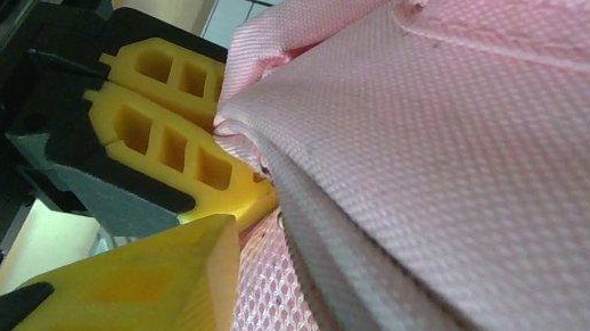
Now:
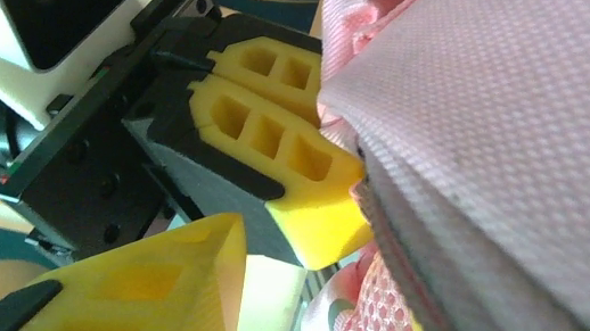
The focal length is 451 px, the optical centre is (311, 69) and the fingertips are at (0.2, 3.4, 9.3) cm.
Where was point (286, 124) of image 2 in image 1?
[188, 135]
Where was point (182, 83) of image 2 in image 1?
[76, 91]
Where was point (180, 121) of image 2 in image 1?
[83, 137]
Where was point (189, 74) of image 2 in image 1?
[82, 80]
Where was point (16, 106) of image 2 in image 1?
out of view
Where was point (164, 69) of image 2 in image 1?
[46, 71]
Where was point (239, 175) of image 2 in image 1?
[153, 192]
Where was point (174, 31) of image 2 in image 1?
[56, 26]
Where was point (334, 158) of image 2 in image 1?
[233, 166]
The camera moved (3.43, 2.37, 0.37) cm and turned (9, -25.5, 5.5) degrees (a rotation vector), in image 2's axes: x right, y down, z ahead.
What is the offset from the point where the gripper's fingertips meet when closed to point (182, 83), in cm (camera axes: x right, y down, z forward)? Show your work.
Match in image 1: (76, 91)
Lens distortion: small
With the camera's turn undone = (76, 91) rotated by (-9, 25.5, -5.5) degrees = (299, 169)
Disparity in x = 299 - 182 = 117 px
Pixels from centre = 299 - 311 = -12 px
Depth = (focal length × move right - pixels from centre × move ahead) / disparity = (451 × 3.43 - (-12) × 0.37) / 117 = (1546.93 - (-4.44)) / 117 = 1551.37 / 117 = 13.3 cm
Right of the camera = (x - centre x) × depth / focal length = (182 - 311) × 13.3 / 451 = -3.8 cm
Down from the camera = (y - centre y) × depth / focal length = (83 - 69) × 13.3 / 451 = 0.4 cm
Offset = (right, down, depth) - fingertips = (-3.8, 0.4, 13.3) - (0.2, 3.4, 9.3) = (-4.0, -3.0, 4.0) cm
Between the fingers? no
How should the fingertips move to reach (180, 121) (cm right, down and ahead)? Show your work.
Match in image 1: (83, 137)
Lens distortion: small
With the camera's turn undone = (83, 137) rotated by (-9, 25.5, -5.5) degrees = (307, 212)
Disparity in x = 307 - 180 = 127 px
Pixels from centre = 307 - 311 = -4 px
Depth = (focal length × move right - pixels from centre × move ahead) / disparity = (451 × 3.43 - (-4) × 0.37) / 127 = (1546.93 - (-1.48)) / 127 = 1548.41 / 127 = 12.2 cm
Right of the camera = (x - centre x) × depth / focal length = (180 - 311) × 12.2 / 451 = -3.5 cm
Down from the camera = (y - centre y) × depth / focal length = (121 - 69) × 12.2 / 451 = 1.4 cm
Offset = (right, down, depth) - fingertips = (-3.5, 1.4, 12.2) - (0.2, 3.4, 9.3) = (-3.7, -2.0, 2.9) cm
Between the fingers? no
